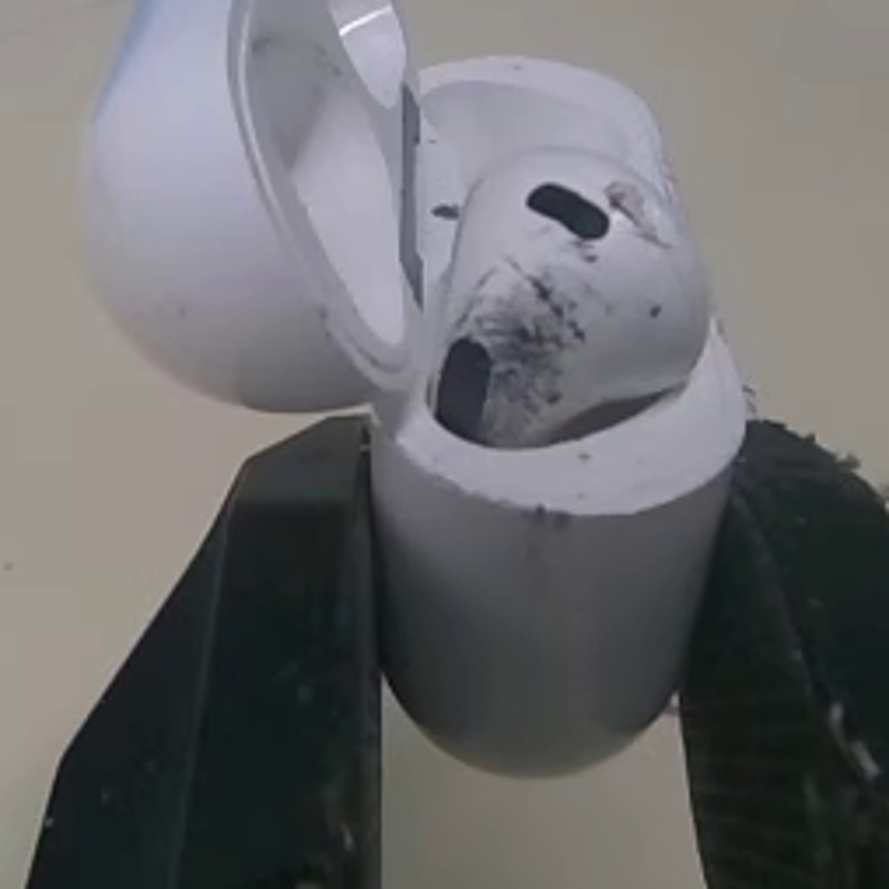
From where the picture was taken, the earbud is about 3 inches away.
